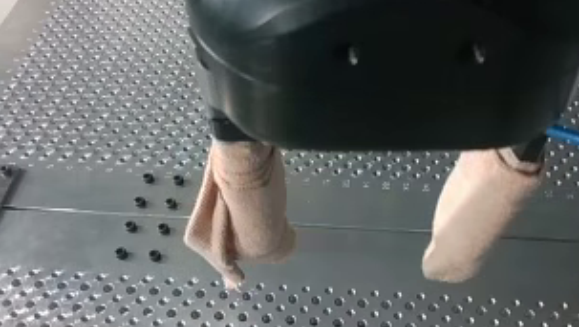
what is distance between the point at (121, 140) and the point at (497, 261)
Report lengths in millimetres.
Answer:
Best guess: 409 mm.
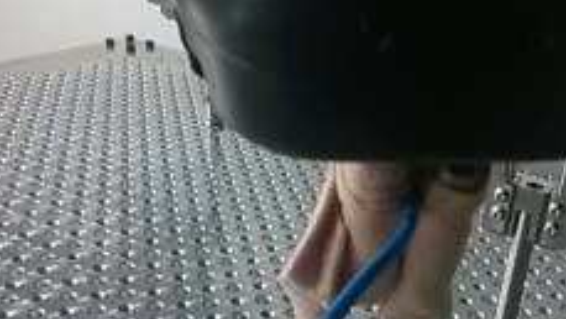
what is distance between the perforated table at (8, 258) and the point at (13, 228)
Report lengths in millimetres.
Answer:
Best guess: 37 mm.
